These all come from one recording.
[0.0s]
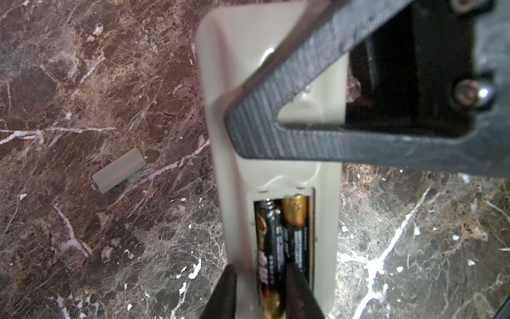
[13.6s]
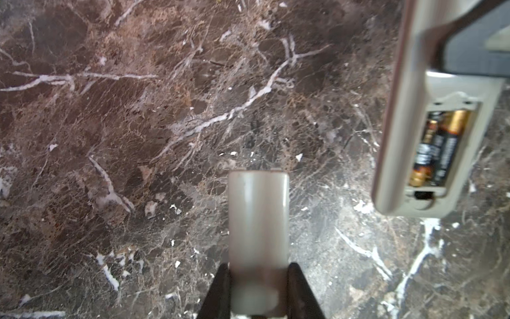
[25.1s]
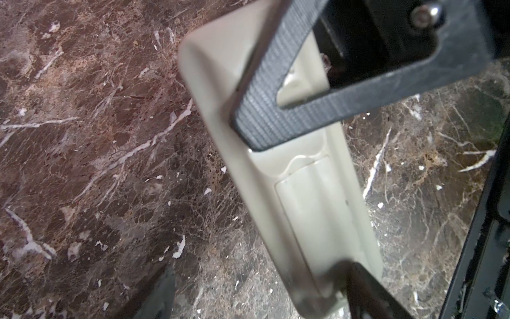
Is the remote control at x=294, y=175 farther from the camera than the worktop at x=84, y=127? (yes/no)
No
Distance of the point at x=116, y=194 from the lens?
24.1 cm
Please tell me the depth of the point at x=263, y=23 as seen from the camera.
7.0 cm
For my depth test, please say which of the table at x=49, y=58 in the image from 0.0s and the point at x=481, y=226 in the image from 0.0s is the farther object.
The table at x=49, y=58 in the image from 0.0s
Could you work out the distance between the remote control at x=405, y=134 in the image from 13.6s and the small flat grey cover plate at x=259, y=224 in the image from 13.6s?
9.5 cm
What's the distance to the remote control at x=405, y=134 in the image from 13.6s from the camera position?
12.2 cm
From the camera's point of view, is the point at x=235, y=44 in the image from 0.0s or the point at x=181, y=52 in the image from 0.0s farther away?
The point at x=181, y=52 in the image from 0.0s
